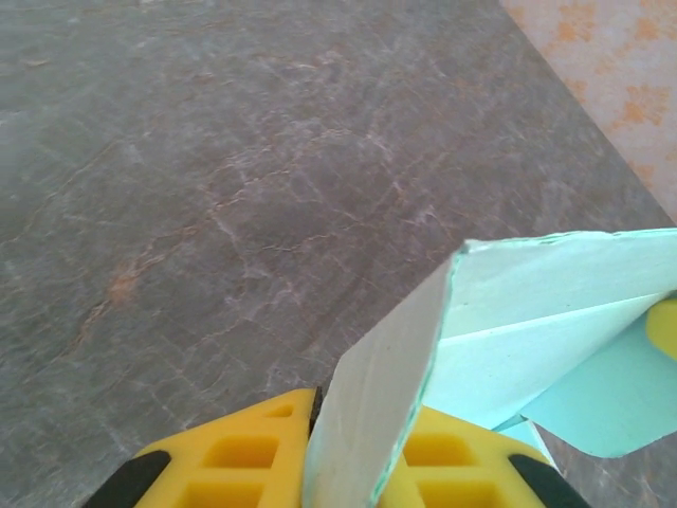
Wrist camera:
Pixel 205,163 lies at roughly 249 mm from the camera.
The distance from the camera to pixel 206,292 is 215 mm.
When pixel 248,248 and pixel 391,374 are compared by distance to the camera, the closer is pixel 391,374.
Pixel 280,197 lies at roughly 261 mm from the camera.
Comparing how far pixel 286,215 and pixel 497,86 are from the camera, the nearer is pixel 286,215.
The distance of pixel 206,292 from pixel 280,197 is about 79 mm.
